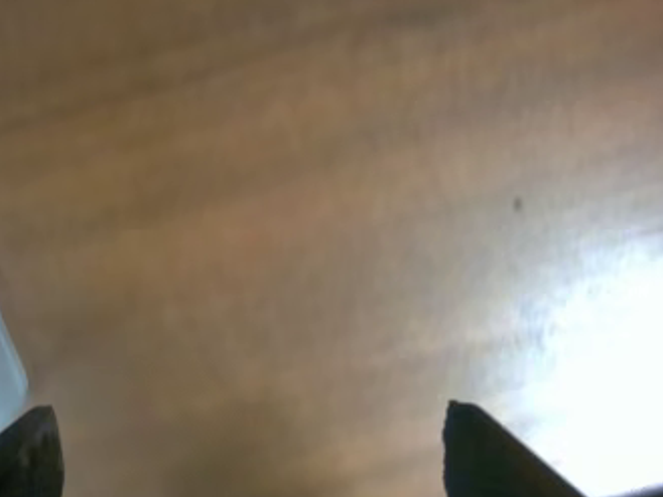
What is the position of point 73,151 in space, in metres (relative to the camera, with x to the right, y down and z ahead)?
(-0.151, -0.056, 0.363)

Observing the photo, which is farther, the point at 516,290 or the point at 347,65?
the point at 516,290

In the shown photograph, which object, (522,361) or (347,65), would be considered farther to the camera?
(522,361)

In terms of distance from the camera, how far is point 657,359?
1.376 feet

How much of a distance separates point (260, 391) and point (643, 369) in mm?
227

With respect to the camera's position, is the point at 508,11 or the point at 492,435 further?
the point at 508,11

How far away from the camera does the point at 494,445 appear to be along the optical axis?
8.3cm

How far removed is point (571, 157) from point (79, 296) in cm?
29.8

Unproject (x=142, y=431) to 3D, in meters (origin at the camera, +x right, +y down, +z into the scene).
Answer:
(-0.119, 0.114, 0.402)

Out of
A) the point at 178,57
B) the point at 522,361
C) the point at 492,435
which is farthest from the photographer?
the point at 522,361

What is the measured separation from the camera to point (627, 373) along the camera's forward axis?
1.378 feet

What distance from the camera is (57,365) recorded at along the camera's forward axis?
38.9 centimetres

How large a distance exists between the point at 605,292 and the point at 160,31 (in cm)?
29.9

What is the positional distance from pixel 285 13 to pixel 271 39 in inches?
0.64

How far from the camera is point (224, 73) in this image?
362mm

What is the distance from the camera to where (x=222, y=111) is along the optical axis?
0.37m

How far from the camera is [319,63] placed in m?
0.37

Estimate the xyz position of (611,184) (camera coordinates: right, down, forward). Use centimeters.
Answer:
(15.7, -3.8, 39.5)

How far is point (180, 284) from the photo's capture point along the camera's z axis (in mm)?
385

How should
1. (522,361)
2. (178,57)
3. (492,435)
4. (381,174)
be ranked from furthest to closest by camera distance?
1. (522,361)
2. (381,174)
3. (178,57)
4. (492,435)

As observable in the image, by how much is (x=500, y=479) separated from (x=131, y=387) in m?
0.35

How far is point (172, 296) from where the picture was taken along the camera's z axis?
1.267 feet

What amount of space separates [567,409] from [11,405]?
338mm
